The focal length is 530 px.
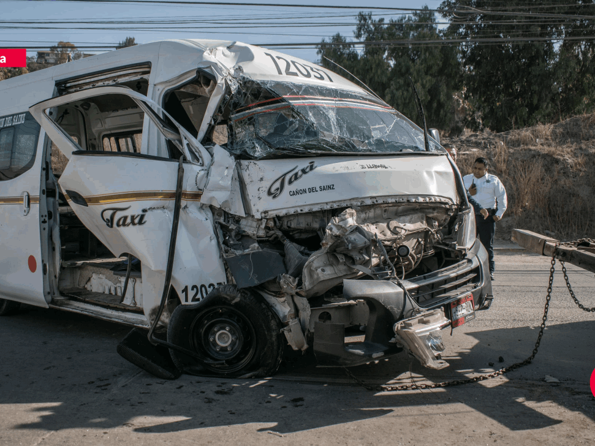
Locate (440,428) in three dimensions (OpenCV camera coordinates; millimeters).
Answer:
(903, 1301, 3354)

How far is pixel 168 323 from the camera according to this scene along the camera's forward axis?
4.43 metres

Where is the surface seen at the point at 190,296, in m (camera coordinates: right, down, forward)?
(-0.85, 0.58, 4.20)

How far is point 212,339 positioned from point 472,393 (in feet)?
6.70

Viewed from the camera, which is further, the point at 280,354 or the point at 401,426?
the point at 280,354

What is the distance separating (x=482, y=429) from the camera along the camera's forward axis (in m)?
3.33

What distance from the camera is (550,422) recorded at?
3.41m

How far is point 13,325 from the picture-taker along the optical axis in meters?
6.29

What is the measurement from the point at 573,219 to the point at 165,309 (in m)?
12.4

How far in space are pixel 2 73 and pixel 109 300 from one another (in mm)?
26236

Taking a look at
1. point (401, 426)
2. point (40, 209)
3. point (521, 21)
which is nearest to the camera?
point (401, 426)

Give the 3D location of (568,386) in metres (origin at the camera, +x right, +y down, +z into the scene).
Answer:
(2.06, 1.24, 4.02)

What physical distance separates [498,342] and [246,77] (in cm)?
348

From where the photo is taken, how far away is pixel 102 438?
327 cm

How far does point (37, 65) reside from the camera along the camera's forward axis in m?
33.3

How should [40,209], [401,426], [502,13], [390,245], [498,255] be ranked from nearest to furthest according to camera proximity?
[401,426] < [390,245] < [40,209] < [498,255] < [502,13]

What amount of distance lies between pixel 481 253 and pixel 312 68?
8.08 feet

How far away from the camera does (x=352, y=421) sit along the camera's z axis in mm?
3463

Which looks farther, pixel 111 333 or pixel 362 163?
pixel 111 333

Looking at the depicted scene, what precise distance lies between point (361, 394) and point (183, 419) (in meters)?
1.29

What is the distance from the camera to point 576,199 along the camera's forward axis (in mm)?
13986

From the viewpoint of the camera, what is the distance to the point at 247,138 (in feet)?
14.6

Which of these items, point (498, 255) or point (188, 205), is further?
point (498, 255)
